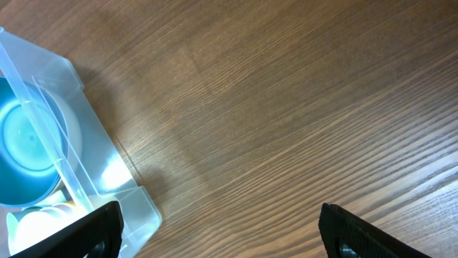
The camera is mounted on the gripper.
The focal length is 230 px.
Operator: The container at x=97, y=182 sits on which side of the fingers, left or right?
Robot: The container at x=97, y=182? left.
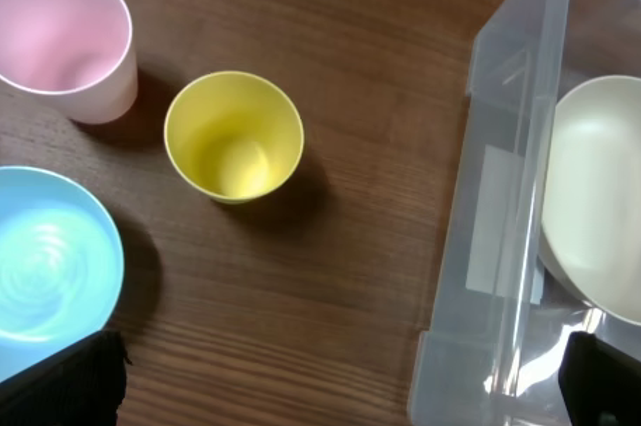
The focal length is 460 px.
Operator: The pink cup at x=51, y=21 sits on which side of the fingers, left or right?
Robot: The pink cup at x=51, y=21? left.
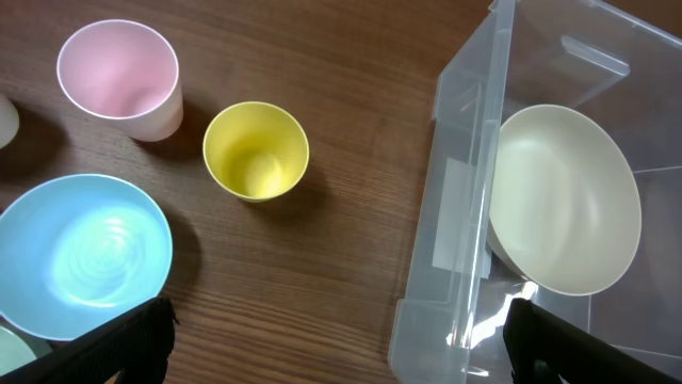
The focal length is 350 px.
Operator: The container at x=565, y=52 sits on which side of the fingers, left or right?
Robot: The container at x=565, y=52? right.
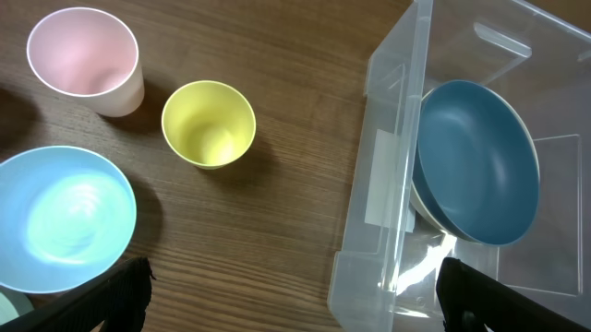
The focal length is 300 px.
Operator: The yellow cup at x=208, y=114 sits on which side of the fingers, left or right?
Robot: The yellow cup at x=208, y=114? left.
